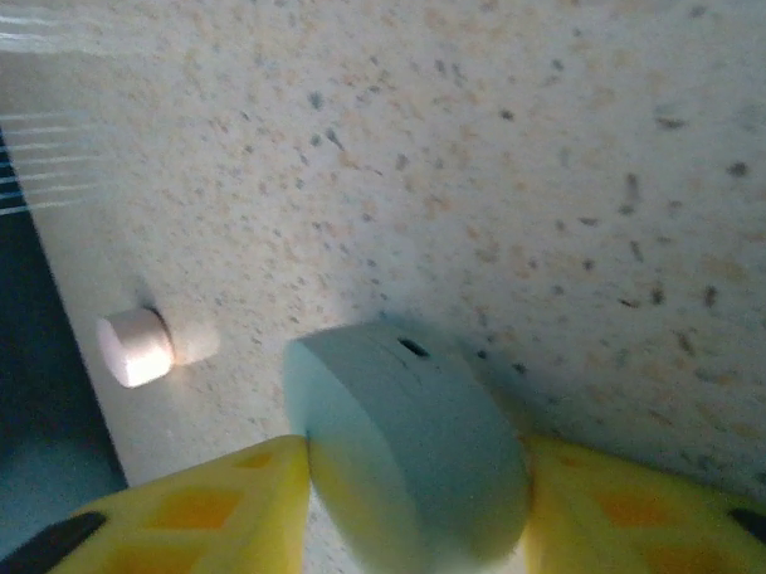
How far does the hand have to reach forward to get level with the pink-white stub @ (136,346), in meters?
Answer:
roughly 0.139 m
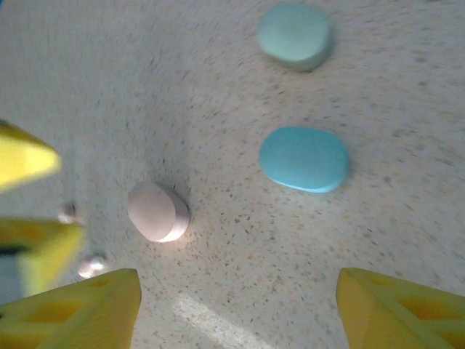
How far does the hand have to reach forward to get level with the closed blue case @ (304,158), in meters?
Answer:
roughly 0.102 m
